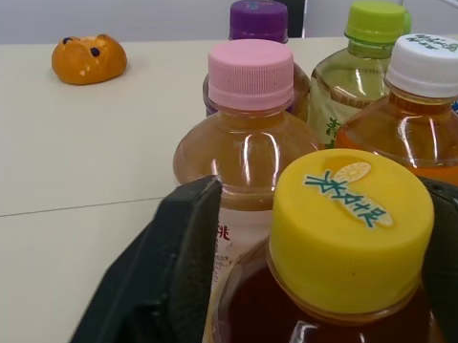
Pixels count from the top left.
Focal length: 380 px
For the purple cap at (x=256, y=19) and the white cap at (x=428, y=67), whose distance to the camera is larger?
Between the purple cap at (x=256, y=19) and the white cap at (x=428, y=67), the one lying at greater depth is the purple cap.
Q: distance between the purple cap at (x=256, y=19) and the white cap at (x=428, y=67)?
The real-world distance between the purple cap at (x=256, y=19) and the white cap at (x=428, y=67) is approximately 86 millimeters.
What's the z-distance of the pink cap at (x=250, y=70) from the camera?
The range from the camera to the pink cap at (x=250, y=70) is 121 millimeters.
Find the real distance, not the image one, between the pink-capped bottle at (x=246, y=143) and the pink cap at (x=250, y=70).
The straight-line distance between the pink-capped bottle at (x=246, y=143) and the pink cap at (x=250, y=70) is 28 millimeters.
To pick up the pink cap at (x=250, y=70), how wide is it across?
The real width of the pink cap at (x=250, y=70) is roughly 29 millimeters.
